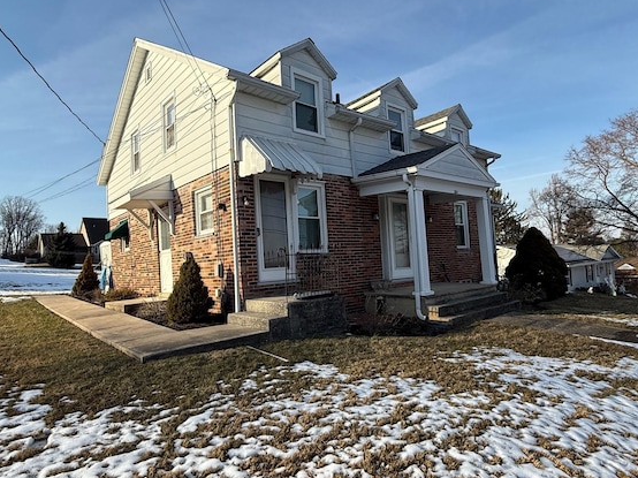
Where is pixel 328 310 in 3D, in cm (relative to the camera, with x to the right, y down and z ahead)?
(19, 134, 726)

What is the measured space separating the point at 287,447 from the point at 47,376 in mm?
3615

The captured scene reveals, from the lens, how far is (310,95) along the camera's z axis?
9271mm

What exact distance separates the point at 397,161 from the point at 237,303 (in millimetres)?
5296

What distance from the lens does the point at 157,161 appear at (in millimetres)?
11069

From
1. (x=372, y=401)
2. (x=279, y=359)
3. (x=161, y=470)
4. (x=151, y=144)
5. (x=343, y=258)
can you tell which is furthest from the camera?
(x=151, y=144)

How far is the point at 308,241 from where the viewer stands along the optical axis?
8801mm

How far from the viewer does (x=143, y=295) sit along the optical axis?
12.1 metres

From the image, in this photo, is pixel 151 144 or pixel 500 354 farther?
pixel 151 144

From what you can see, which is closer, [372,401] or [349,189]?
[372,401]

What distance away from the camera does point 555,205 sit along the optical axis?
3944cm

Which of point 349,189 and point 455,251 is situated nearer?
point 349,189

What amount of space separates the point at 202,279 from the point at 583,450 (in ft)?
23.5

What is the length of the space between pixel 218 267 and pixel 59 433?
192 inches

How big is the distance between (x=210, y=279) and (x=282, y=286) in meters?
1.60

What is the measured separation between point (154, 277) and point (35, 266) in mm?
36859

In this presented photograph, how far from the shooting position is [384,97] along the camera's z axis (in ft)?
36.3

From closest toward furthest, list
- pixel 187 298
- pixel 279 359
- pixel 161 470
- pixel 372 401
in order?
pixel 161 470
pixel 372 401
pixel 279 359
pixel 187 298

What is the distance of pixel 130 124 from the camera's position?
13092mm

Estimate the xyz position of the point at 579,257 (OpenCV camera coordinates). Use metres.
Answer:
(21.10, 1.49, 30.75)

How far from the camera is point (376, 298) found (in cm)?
918

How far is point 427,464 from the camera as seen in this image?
2710mm

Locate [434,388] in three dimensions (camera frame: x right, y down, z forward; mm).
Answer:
(1281, 1656, 4230)
